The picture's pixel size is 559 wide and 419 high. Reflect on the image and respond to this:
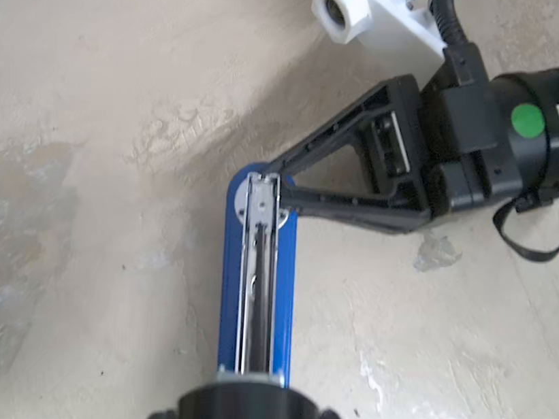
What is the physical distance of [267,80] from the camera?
0.301 meters

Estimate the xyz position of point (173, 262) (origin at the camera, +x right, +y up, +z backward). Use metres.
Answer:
(-0.061, -0.027, -0.254)

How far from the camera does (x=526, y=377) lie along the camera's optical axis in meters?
0.290

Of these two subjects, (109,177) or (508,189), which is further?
(109,177)

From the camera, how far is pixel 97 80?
0.271m

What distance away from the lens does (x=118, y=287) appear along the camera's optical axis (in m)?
0.243

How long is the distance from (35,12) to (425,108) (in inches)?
9.51

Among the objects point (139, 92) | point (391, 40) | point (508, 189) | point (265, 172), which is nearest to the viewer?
point (508, 189)

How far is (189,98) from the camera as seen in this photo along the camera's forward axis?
283 mm

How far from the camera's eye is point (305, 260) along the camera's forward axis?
0.897ft

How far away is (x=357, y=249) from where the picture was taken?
28.3 cm

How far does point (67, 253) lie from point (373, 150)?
0.170 meters

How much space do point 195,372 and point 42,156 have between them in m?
0.142

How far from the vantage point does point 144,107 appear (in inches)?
10.78

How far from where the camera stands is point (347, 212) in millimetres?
221

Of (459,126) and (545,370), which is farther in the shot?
(545,370)

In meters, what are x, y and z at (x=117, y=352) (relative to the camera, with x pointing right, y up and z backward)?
(-0.085, -0.069, -0.235)

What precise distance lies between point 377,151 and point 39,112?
0.637 feet

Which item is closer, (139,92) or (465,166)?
(465,166)

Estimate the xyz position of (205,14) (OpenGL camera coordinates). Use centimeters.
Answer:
(-5.2, 12.6, -30.3)

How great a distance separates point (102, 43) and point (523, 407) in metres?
0.325

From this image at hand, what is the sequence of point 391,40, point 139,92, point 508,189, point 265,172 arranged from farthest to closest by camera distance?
1. point 139,92
2. point 391,40
3. point 265,172
4. point 508,189
